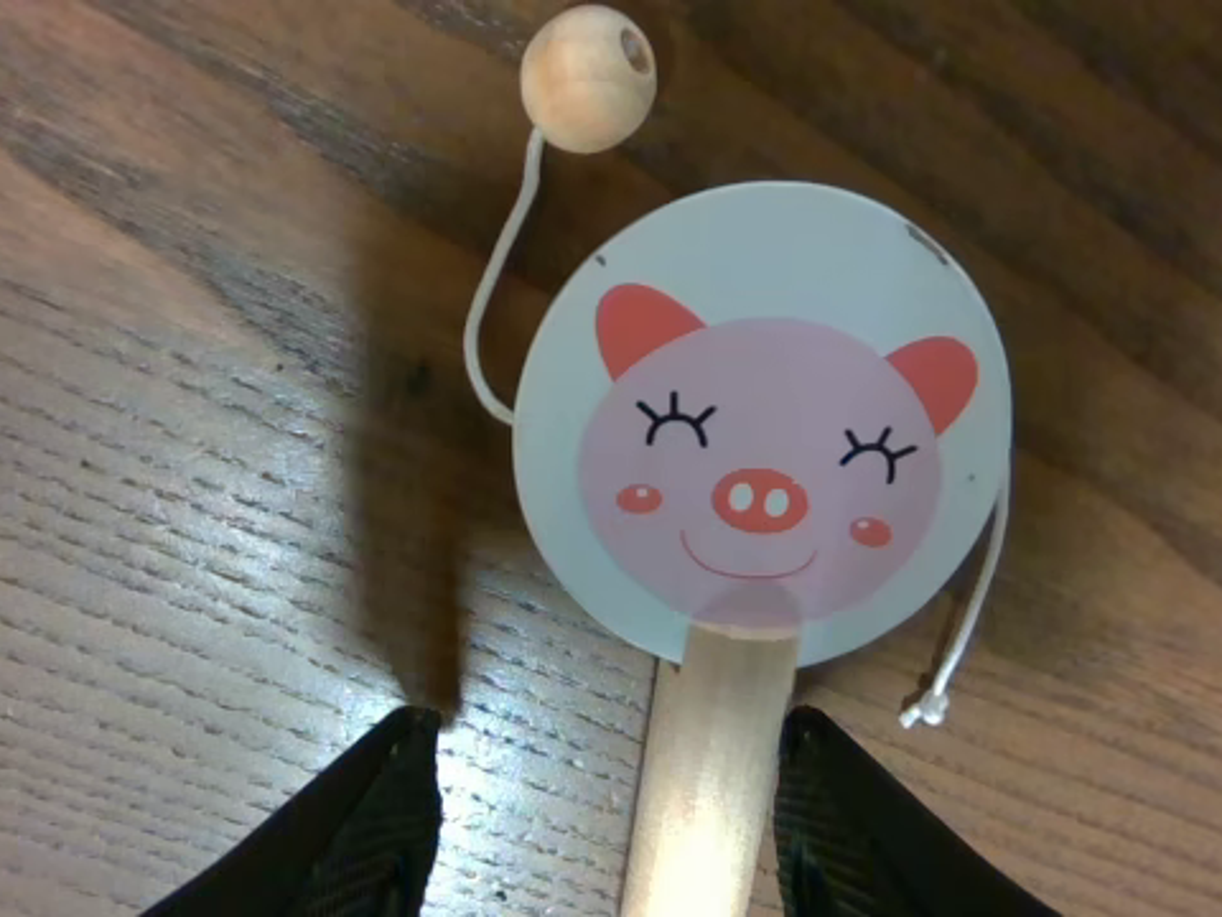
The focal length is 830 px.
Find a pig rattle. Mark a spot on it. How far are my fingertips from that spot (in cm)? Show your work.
Where the fingertips would meet: at (586, 753), depth ≈ 9.5 cm
Pig rattle: at (759, 419), depth ≈ 7.9 cm
Forward = object depth − fingertip depth = 7.9 − 9.5 = -1.6 cm
Right of the fingertips ≈ 1.7 cm
Down from the fingertips ≈ -3.8 cm
Straight-line distance = √(forward² + right² + down²) = √((-1.6)² + 1.7² + (-3.8)²) = 4.5 cm
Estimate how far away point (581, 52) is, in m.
0.072
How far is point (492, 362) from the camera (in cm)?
8.8
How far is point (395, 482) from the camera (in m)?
0.092
